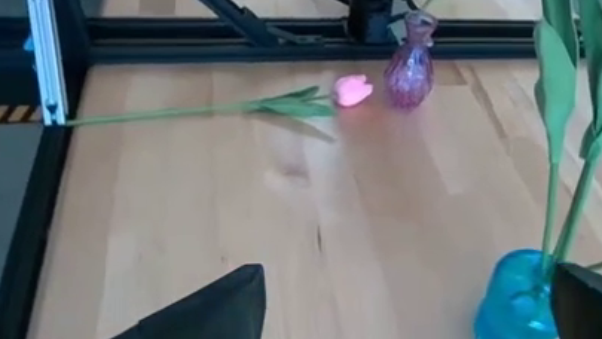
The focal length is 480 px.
> Which of the spot at (128, 235) and the spot at (520, 110) is at the front, depth-wise?
spot at (128, 235)
> Work out how far the teal vase at (516, 305) is from the camera's viewpoint. (Unit: centimeters) Round it.
33
> Looking at this photo, what's the depth of the spot at (412, 315), in centimeters? Round it.
40
> Are the camera and the spot at (523, 188) separated by more than 110 centimeters?
no
> How far away from the viewer does the spot at (86, 176) sit, in centimeters? Round it.
51
> What is the direct line distance between the teal vase at (516, 305) and the spot at (24, 235), in centimeters? Round it.
41
> At what distance from the camera does the spot at (388, 219) appear, in centimeters? Round it.
48
> If I'm looking through this camera, how far away is the spot at (24, 235), in centimeters? Round it.
45
